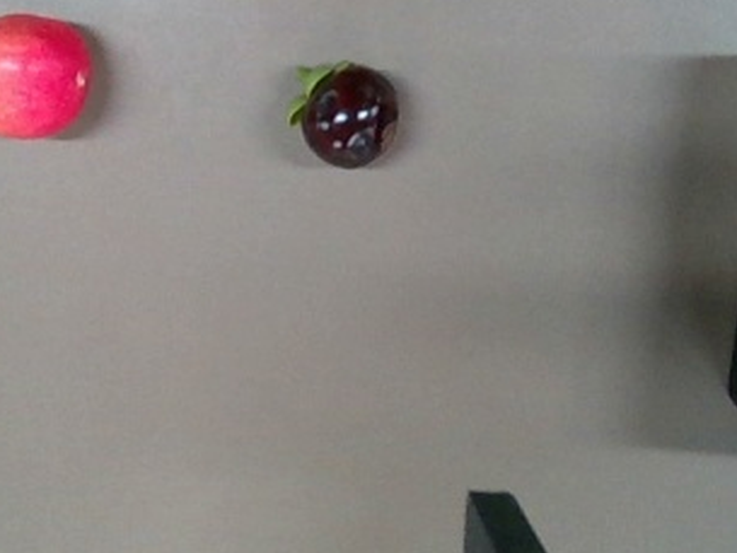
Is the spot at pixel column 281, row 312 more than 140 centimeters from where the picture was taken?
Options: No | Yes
No
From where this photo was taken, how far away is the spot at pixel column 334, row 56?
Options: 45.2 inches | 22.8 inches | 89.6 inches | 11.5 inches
22.8 inches
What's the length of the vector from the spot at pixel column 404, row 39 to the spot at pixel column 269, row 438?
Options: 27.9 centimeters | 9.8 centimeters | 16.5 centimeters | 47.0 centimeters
27.9 centimeters
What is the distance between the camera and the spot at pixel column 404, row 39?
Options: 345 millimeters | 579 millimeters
579 millimeters
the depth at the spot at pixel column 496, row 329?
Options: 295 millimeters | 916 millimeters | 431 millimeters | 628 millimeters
628 millimeters
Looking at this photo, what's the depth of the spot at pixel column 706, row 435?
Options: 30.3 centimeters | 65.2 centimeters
65.2 centimeters
